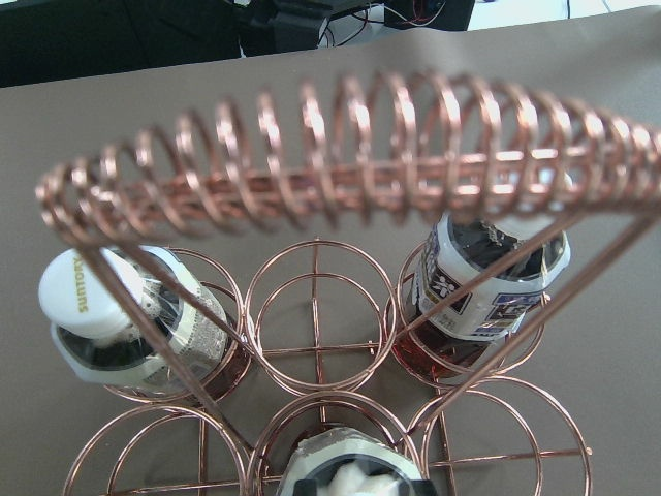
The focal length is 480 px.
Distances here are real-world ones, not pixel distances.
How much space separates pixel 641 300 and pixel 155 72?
0.495m

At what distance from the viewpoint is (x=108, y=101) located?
459mm

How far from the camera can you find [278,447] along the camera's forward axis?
34.4cm

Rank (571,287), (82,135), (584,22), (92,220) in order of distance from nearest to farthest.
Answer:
1. (92,220)
2. (571,287)
3. (82,135)
4. (584,22)

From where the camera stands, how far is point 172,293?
20.6 cm

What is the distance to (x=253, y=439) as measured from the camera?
1.132 ft

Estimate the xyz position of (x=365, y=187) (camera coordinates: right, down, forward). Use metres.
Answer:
(0.006, -0.012, 0.089)

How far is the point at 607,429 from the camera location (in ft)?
1.186

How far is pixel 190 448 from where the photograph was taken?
341 mm

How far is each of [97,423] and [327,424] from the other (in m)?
0.165

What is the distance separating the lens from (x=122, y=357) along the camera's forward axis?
0.642 ft

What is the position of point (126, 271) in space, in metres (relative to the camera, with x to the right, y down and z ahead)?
(-0.078, 0.008, 0.184)

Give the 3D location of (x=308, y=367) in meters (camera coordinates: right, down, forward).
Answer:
(-0.017, 0.090, 0.369)

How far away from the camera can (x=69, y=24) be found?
48.2 cm

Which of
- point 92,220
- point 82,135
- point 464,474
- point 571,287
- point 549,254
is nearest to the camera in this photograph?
point 92,220

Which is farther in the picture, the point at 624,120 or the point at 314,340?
the point at 624,120

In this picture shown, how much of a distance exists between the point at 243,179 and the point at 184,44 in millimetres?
539

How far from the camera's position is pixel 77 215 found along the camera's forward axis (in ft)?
0.274

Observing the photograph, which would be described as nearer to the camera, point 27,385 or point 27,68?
point 27,385

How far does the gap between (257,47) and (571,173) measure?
1.759 ft

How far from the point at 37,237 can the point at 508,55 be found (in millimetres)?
489

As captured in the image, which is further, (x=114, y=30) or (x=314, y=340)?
(x=114, y=30)

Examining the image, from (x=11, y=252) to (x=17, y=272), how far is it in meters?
0.019
